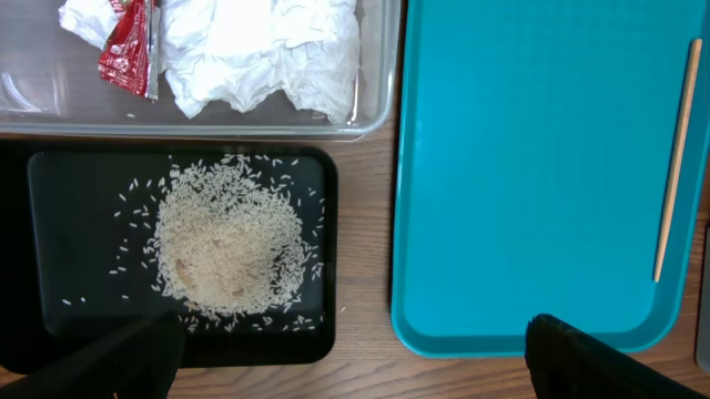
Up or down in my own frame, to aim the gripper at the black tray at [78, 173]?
down
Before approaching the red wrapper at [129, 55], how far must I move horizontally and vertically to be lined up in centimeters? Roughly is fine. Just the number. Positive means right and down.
-16, -5
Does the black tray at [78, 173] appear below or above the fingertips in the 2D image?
above
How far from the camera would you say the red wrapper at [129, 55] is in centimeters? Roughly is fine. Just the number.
25
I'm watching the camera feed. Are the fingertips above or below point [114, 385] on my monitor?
above
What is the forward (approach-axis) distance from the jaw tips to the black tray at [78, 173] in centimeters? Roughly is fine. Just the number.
21
